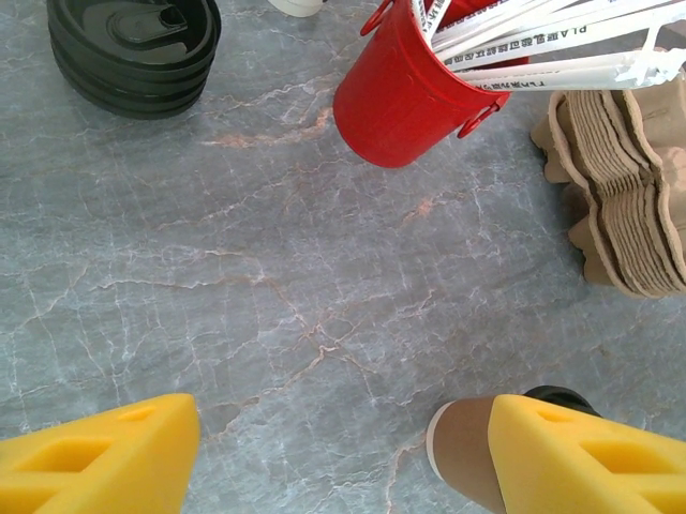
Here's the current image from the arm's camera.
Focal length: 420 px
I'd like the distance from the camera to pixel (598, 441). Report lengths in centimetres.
Approx. 7.0 centimetres
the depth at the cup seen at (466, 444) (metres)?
Approx. 0.263 metres
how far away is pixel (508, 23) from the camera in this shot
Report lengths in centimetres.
Approx. 27.5 centimetres
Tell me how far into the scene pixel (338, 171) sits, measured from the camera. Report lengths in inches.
Approx. 13.2 inches
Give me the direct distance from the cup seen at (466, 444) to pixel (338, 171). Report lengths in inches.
Approx. 8.5 inches
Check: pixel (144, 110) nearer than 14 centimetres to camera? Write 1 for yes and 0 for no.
0
